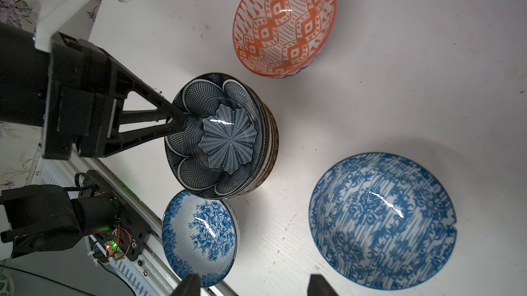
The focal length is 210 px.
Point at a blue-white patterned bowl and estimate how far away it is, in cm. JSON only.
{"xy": [383, 215], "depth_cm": 22.6}
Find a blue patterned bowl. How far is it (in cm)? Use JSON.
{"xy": [216, 154], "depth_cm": 24.2}
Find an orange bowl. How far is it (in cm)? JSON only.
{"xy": [285, 16], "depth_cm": 26.8}
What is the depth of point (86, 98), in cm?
12.6
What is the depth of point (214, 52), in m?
0.326
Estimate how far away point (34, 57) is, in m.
0.122
